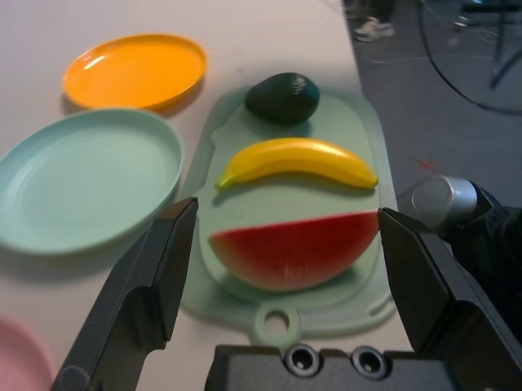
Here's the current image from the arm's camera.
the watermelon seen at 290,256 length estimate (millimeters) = 104
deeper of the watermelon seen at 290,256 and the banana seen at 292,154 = banana
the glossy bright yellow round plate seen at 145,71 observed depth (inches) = 18.8
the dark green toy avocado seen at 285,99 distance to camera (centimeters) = 37.1
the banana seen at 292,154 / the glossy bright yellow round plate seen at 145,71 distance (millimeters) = 287
